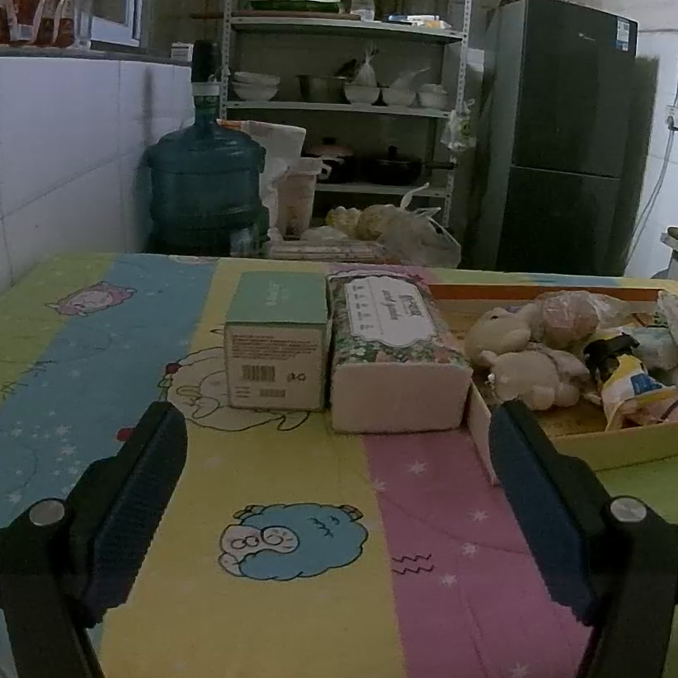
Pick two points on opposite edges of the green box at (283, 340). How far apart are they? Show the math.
True span ≈ 6.6 cm
Opposite edges: (224, 338), (329, 342)
Span in pixels = sqrt((329 - 224)^2 + (342 - 338)^2) = 105 px
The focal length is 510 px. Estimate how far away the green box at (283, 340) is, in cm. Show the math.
Distance from the camera = focal length * true span / span in pixels = 510 * 6.6 / 105 = 32.1 cm
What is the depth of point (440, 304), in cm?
46.7
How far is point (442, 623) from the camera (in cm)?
18.3
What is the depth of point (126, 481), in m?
0.080
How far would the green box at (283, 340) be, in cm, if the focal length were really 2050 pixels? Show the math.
Distance from the camera = focal length * true span / span in pixels = 2050 * 6.6 / 105 = 128.9 cm
